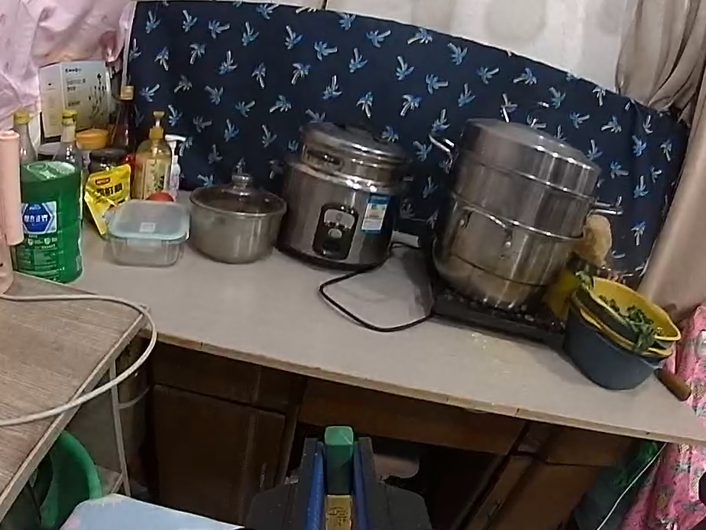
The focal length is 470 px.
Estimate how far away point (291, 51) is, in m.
0.947
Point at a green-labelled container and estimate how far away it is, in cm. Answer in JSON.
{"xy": [50, 251], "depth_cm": 62.4}
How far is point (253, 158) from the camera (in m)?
1.119
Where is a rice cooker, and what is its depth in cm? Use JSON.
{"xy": [346, 179], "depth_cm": 83.0}
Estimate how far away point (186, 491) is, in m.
0.972
